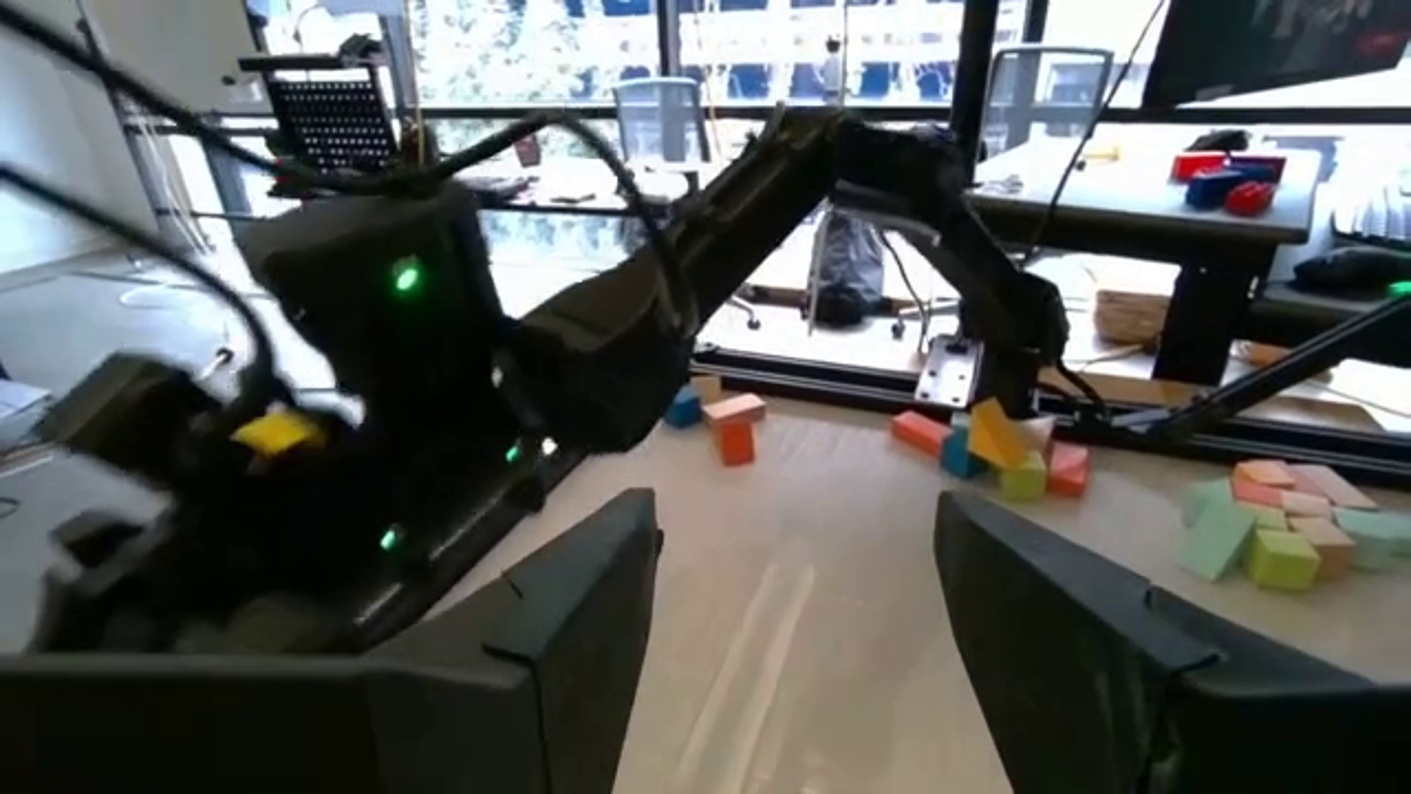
To set a sponge in the same half of the image as the yellow-green block at (1286, 561), should the robot put it in the left or right half?
=> right
Splitting the photo down the middle, which half would be safe to throw away if the yellow block at (997, 440) is needed, right or left?
=> left
Which of the yellow block at (997, 440) or the yellow-green block at (1286, 561) could be slid left, as the camera sees it, without getting any closer to the other?
=> the yellow block
